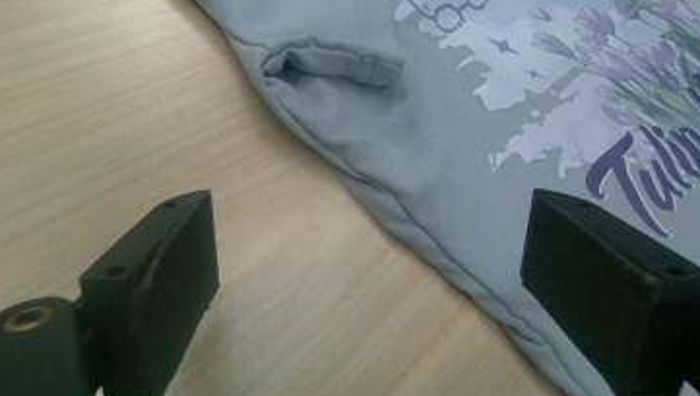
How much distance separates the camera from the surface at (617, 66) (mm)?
roughly 221 millimeters

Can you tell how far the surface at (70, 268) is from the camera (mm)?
roughly 116 millimeters

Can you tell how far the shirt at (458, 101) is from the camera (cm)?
roughly 18.2 centimeters

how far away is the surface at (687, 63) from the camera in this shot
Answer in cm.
roughly 23.9 centimeters

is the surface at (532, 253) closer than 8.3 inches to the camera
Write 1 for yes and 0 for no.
1

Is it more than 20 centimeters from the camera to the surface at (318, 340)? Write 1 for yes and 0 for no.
0

